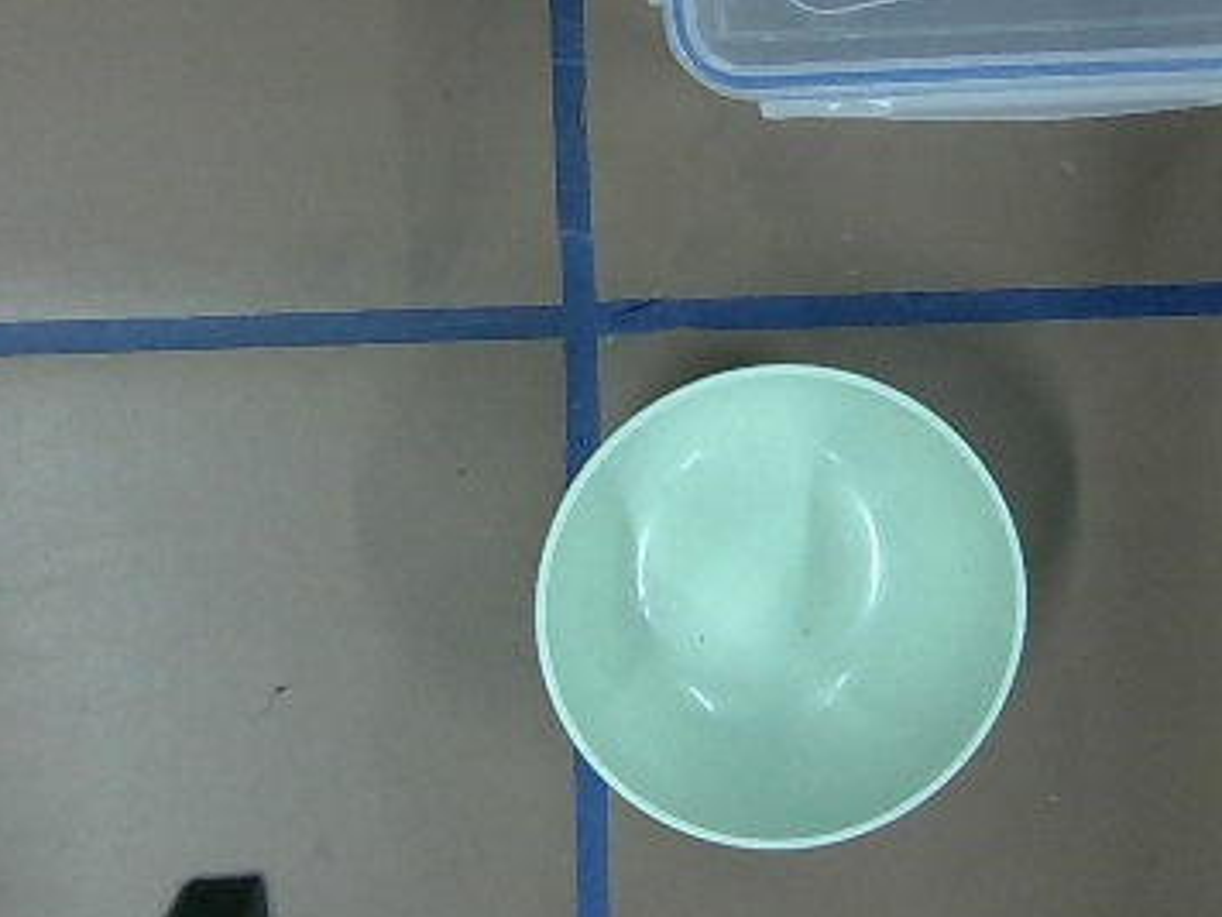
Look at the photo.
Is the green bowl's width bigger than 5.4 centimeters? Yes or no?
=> yes
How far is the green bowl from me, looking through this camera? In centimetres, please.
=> 47.9 centimeters
